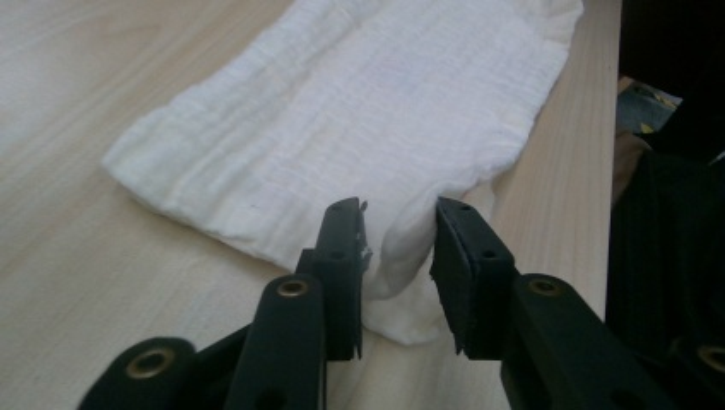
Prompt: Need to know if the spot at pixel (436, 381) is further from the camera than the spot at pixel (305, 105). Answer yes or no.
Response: No

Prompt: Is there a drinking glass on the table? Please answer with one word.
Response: No

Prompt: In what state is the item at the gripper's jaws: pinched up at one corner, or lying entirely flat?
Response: Pinched up at one corner

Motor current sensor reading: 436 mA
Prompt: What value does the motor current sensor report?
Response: 436 mA

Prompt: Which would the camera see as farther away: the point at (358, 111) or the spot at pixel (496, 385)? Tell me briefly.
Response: Looks like the point at (358, 111).

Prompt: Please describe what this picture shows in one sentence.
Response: A black two-jaw gripper is positioned around the bunched corner of a white cloth lying on a light wood-grain table.

